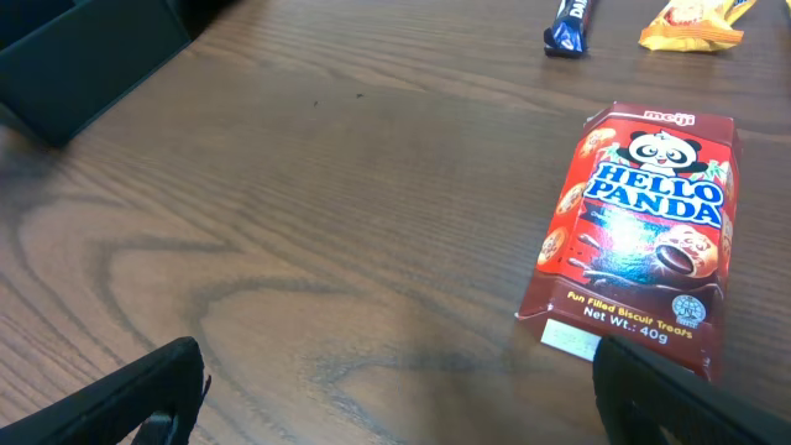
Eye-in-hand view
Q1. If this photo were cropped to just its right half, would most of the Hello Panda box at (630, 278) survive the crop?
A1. Yes

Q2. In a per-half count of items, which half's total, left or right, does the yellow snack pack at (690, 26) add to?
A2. Right

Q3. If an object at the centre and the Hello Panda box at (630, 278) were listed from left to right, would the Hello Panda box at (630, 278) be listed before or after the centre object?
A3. After

